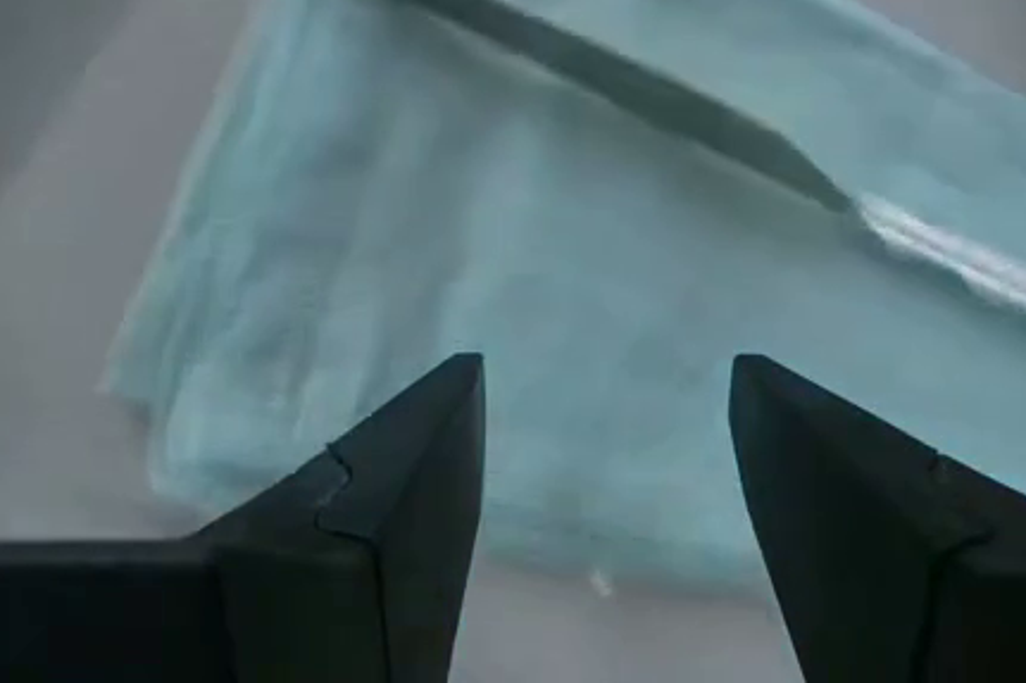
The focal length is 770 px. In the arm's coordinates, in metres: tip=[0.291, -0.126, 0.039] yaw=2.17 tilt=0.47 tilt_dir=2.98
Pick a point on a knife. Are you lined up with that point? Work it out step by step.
Knife: at (734, 122)
Going straight down, the gripper lands at: (549, 365)
Offset right in the picture ~ 0.038 m
Offset up in the picture ~ 0.045 m
Picture right, in the arm's axes = (cos(yaw), sin(yaw)) = (cos(2.17), sin(2.17)) = (-0.564, 0.826)
Picture up, in the arm's axes = (-sin(yaw), cos(yaw)) = (-0.826, -0.564)
Move = offset right * picture right + offset up * picture up = 0.038 * (-0.564, 0.826) + 0.045 * (-0.826, -0.564) = (-0.059, 0.006) m
Goal = tip + move = (0.291, -0.126) + (-0.059, 0.006) = (0.232, -0.120) m
Length of the move = sqrt((-0.059)**2 + 0.006**2) = 0.059 m
Lined up (within 0.02 m)? 0.059 >= 0.02, so no
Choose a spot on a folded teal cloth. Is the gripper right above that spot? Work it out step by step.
Folded teal cloth: at (567, 255)
Going straight down, the gripper lands at: (549, 365)
Offset right in the picture ~ 0.004 m
Offset up in the picture ~ 0.019 m
Picture right, in the arm's axes = (cos(yaw), sin(yaw)) = (cos(2.17), sin(2.17)) = (-0.564, 0.826)
Picture up, in the arm's axes = (-sin(yaw), cos(yaw)) = (-0.826, -0.564)
Move = offset right * picture right + offset up * picture up = 0.004 * (-0.564, 0.826) + 0.019 * (-0.826, -0.564) = (-0.018, -0.007) m
Goal = tip + move = (0.291, -0.126) + (-0.018, -0.007) = (0.273, -0.133) m
Length of the move = sqrt((-0.018)**2 + (-0.007)**2) = 0.019 m
Lined up (within 0.02 m)? 0.019 < 0.02, so yes
